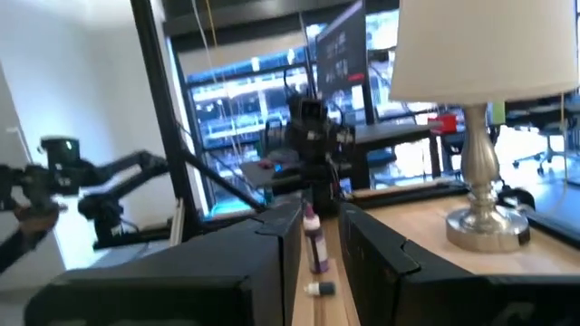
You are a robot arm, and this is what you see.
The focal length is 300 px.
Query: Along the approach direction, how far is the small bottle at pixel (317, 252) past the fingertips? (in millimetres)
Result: Estimated 315 millimetres.
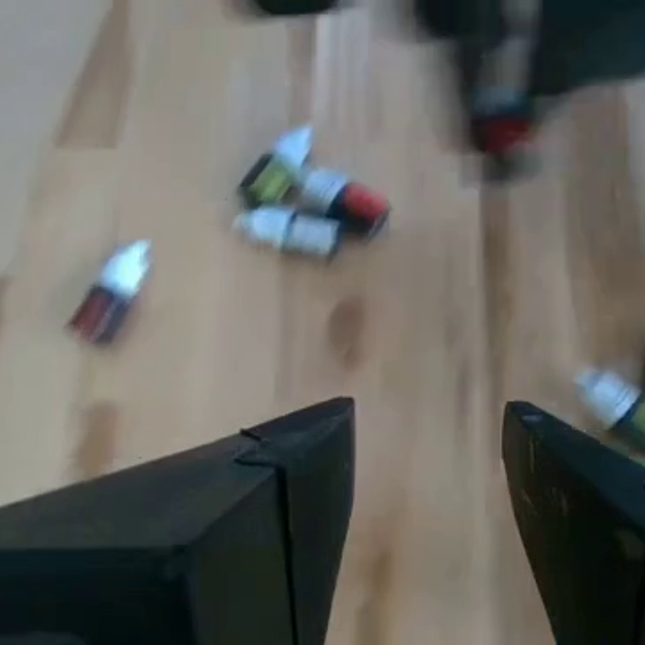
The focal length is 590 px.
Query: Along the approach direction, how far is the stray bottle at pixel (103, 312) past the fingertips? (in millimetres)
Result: Estimated 135 millimetres.
